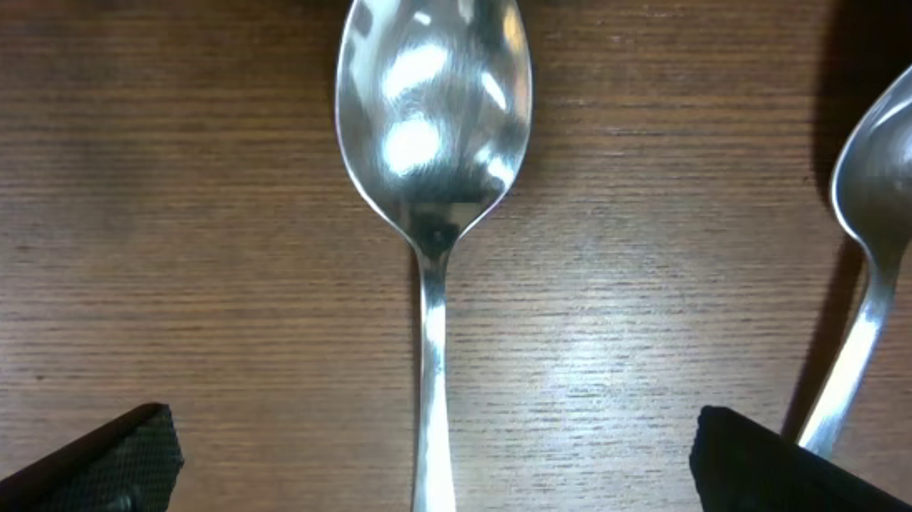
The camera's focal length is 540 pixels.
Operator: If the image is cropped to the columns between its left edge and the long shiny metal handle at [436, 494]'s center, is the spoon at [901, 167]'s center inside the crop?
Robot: no
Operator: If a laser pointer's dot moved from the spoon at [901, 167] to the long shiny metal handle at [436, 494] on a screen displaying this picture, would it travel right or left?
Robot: left
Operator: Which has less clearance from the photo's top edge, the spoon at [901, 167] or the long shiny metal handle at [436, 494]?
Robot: the spoon
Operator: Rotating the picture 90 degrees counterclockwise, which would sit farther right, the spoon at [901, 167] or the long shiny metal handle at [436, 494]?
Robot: the long shiny metal handle
